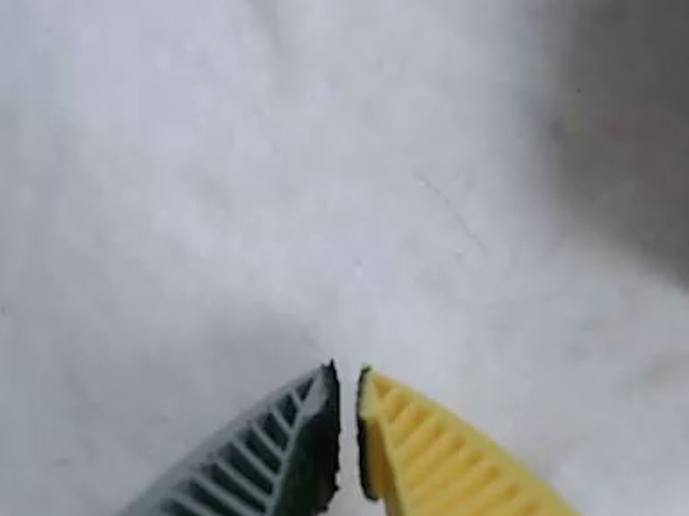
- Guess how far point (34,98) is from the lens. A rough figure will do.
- 15 cm
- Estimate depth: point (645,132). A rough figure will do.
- 14 cm
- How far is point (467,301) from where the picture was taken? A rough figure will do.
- 14 cm
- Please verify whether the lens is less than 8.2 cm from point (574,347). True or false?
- false
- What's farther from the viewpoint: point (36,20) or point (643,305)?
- point (36,20)
